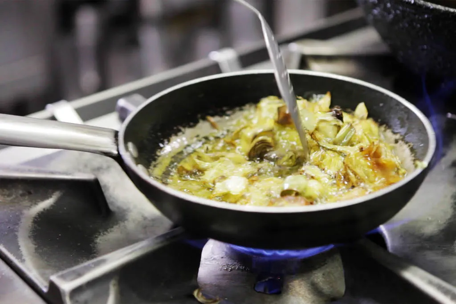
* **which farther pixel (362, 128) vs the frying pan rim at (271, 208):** Pixel (362, 128).
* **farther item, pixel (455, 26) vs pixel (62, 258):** Pixel (455, 26).
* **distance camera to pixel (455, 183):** 27.9 inches.
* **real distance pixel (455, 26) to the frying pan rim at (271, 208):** 12.8 inches.
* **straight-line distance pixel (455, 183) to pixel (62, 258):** 15.5 inches.
